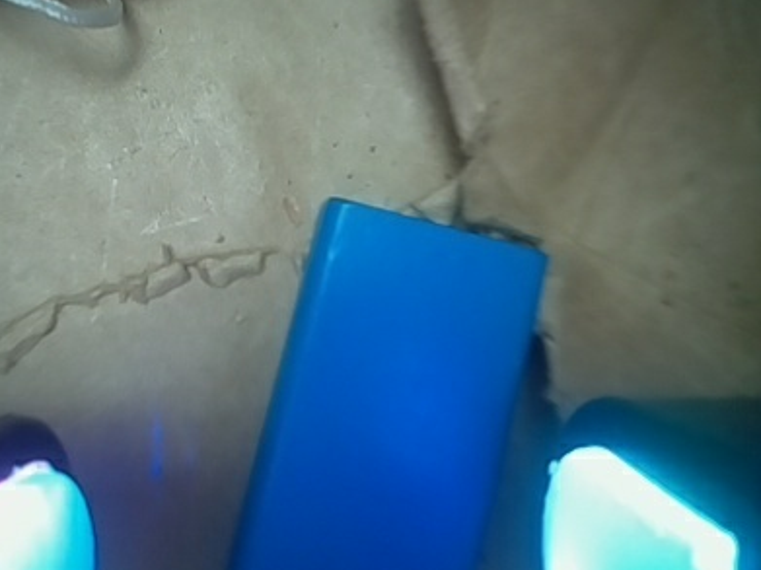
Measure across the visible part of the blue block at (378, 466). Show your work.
Real size ≈ 3.0 cm
Edge pixels: (263, 437), (493, 495)
Apparent size = √((493 - 263)² + (495 - 437)²) = 237 px
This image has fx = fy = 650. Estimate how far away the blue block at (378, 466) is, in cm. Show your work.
Distance from the camera = focal length · real size / apparent size = 650 · 3.0 / 237 = 8.2 cm
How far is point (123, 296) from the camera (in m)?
0.088
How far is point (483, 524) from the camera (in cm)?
7.8
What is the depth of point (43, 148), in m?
0.089
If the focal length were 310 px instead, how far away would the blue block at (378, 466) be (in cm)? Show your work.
Distance from the camera = focal length · real size / apparent size = 310 · 3.0 / 237 = 3.9 cm
